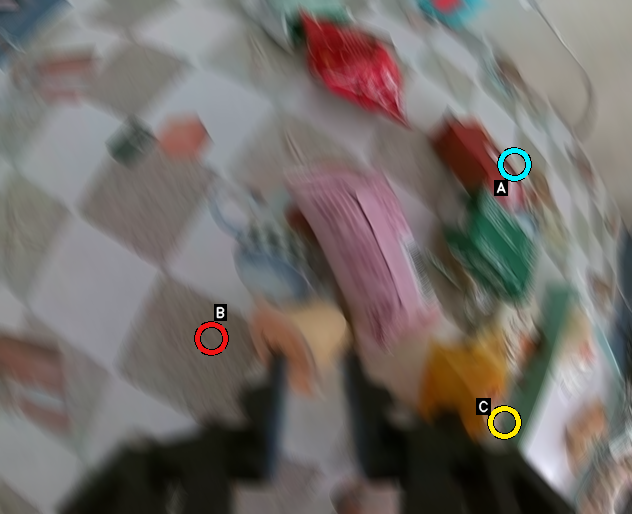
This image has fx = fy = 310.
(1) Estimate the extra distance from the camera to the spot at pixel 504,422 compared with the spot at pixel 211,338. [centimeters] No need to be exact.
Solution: 6
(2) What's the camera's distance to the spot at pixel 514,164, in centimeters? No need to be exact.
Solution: 25
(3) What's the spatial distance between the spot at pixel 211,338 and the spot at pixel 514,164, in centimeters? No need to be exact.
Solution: 30
